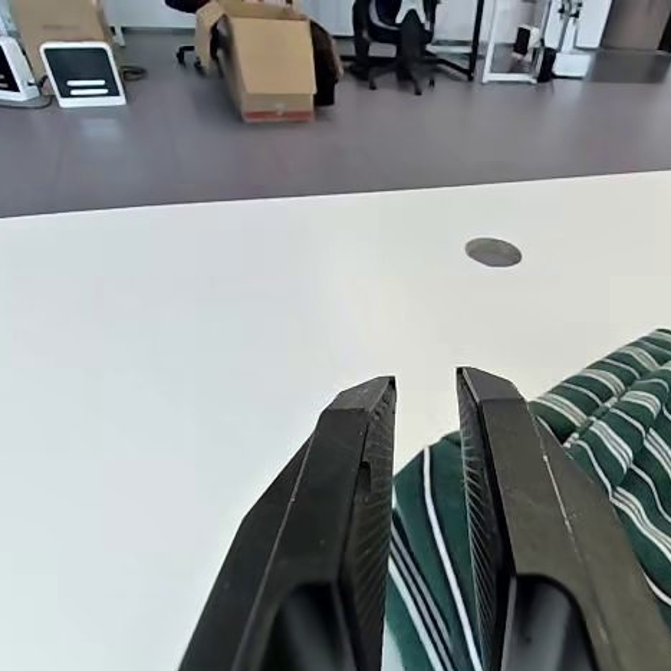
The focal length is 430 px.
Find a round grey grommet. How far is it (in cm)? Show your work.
Pixel: (492, 252)
Endpoints: (464, 249), (521, 254)
Apparent span = √((521 - 464)² + (254 - 249)²) = 57 px
True span ≈ 5.4 cm
Depth = focal length · true span / apparent span = 430 · 5.4 / 57 = 40.7 cm
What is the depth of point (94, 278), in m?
0.322
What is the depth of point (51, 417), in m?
0.232
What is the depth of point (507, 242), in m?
0.425
